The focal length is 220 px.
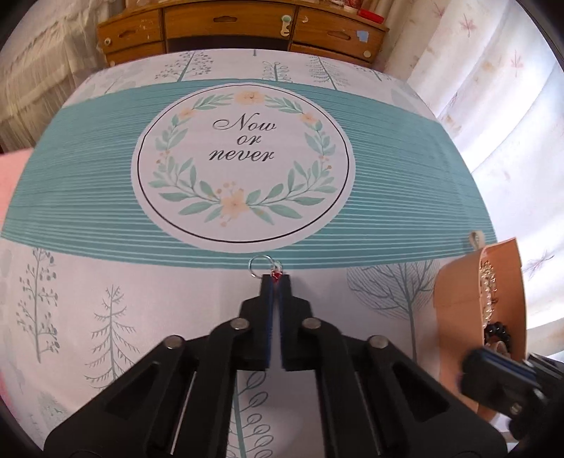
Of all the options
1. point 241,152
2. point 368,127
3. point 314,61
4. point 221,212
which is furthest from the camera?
point 314,61

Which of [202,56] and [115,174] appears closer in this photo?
[115,174]

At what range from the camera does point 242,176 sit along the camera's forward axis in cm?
16.3

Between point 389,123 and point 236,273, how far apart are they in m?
0.257

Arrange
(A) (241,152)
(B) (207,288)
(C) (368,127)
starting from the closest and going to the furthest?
1. (B) (207,288)
2. (A) (241,152)
3. (C) (368,127)

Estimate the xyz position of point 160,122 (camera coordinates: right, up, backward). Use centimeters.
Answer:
(-11.9, 10.1, -18.1)

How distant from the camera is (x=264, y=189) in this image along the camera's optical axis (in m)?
0.161

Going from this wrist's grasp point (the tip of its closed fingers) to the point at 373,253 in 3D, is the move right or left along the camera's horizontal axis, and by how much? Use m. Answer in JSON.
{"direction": "right", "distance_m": 0.073}

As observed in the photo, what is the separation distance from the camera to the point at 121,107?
18.9 cm

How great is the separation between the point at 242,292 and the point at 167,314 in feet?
0.168

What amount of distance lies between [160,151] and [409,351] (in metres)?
0.263

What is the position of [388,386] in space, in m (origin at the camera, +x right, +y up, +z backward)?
(0.032, -0.047, -0.042)

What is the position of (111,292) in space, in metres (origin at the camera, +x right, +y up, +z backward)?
(-0.113, -0.049, -0.111)

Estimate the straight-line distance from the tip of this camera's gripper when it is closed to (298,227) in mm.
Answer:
40

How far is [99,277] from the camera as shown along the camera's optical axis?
0.113m

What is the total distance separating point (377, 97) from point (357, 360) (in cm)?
33.5

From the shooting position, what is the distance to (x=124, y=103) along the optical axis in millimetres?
193

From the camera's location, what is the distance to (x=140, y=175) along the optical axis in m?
0.152

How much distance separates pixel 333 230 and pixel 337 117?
140 millimetres

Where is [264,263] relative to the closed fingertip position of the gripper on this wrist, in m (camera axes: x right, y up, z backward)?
(-0.007, 0.008, -0.007)

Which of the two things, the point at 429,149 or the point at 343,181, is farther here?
the point at 429,149

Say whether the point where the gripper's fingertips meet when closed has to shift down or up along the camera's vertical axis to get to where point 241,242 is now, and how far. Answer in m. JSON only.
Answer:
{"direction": "up", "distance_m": 0.021}

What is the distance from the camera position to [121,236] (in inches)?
5.09

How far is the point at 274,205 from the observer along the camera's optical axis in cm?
15.6

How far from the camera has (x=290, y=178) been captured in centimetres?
16.9

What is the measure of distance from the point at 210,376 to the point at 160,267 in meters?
0.095
